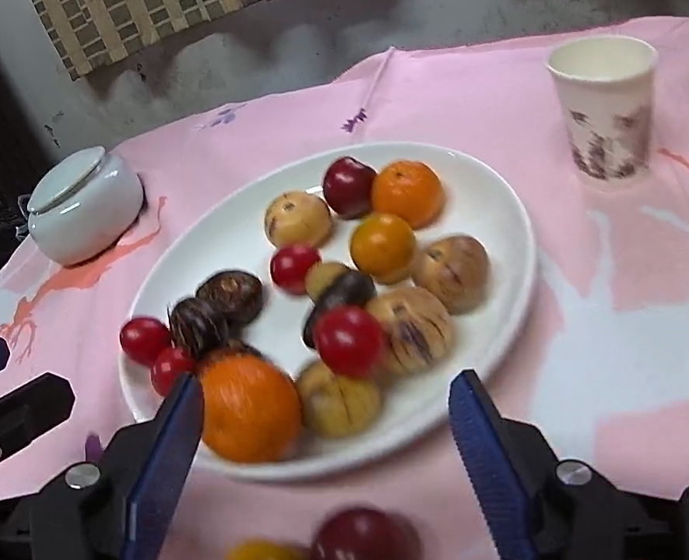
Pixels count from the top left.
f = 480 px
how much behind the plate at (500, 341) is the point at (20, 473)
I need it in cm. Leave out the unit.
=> 7.4
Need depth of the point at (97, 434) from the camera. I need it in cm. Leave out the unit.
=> 25.8
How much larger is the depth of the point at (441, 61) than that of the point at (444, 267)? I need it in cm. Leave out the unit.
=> 24.2
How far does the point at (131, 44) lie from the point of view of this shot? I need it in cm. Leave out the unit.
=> 92.6
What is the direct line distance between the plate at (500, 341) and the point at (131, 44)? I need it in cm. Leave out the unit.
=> 107.8
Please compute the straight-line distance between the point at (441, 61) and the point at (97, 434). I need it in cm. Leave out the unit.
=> 47.2
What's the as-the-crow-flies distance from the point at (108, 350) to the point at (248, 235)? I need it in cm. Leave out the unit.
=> 13.9
